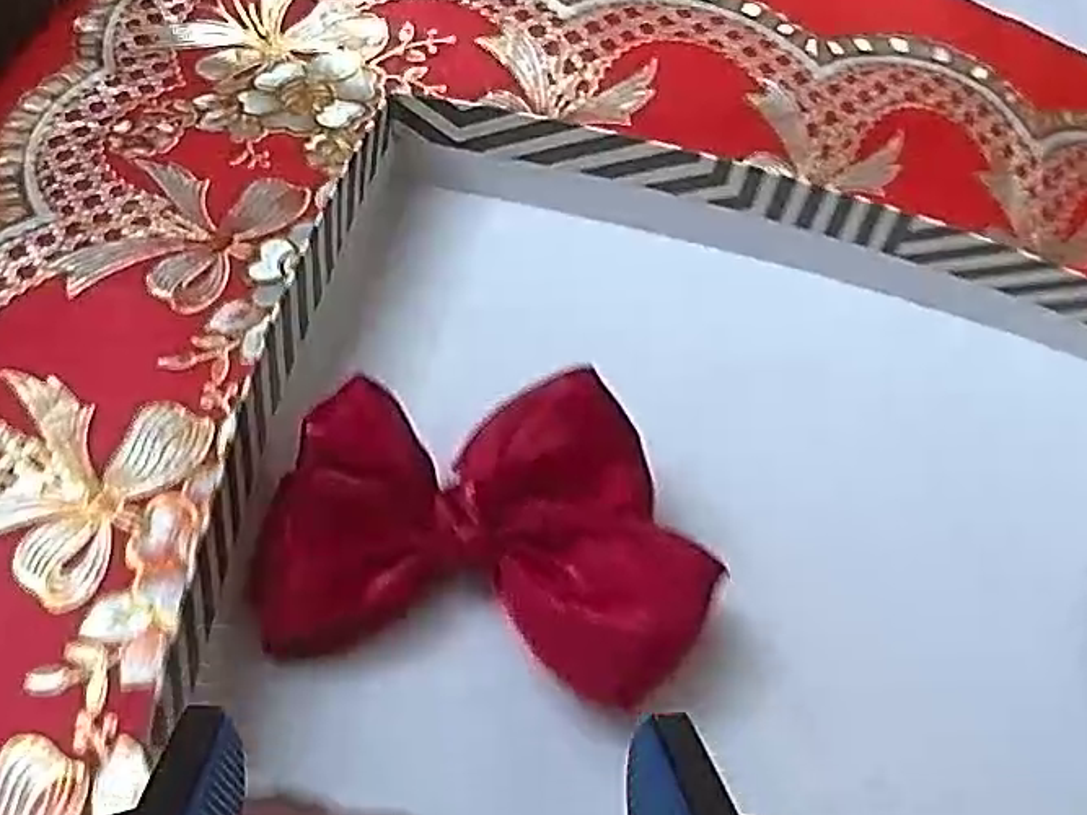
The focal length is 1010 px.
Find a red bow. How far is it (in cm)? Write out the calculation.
Position in the image: (546, 504)
Opposite edges: (278, 488), (711, 554)
Size in the image = sqrt((711 - 278)^2 + (554 - 488)^2) = 438 px
True size ≈ 10.5 cm
Depth = focal length * true size / size in the image = 1010 * 10.5 / 438 = 24.2 cm
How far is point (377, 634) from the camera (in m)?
0.241
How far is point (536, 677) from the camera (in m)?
0.239
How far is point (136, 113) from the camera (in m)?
0.353
